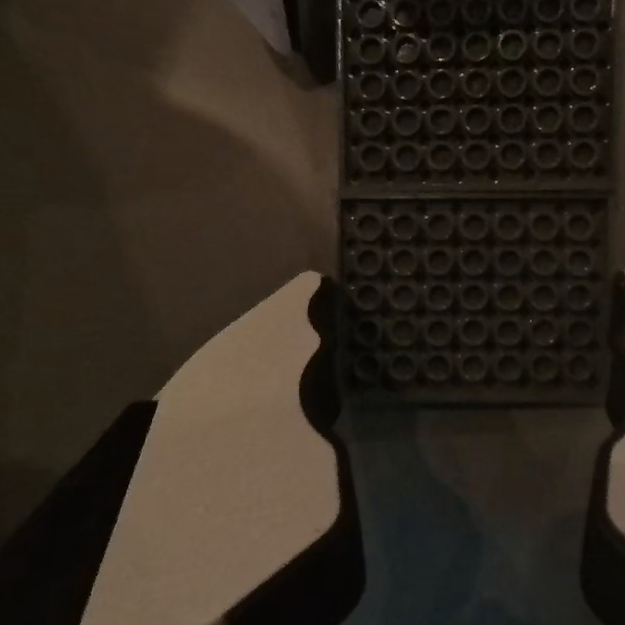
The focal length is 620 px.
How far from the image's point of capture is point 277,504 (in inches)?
3.07

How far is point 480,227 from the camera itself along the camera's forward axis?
13.7 centimetres

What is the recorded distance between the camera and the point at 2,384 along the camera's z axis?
18.3 centimetres

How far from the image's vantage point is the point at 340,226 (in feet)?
0.482

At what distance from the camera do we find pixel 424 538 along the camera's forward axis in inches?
5.67
